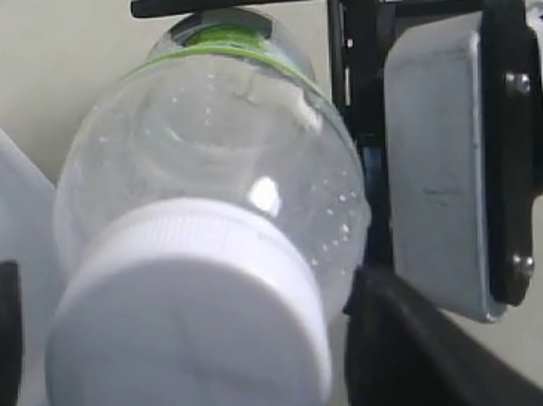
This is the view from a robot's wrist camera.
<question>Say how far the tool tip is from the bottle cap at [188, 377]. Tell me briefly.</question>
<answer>Something like 2.8 cm.</answer>
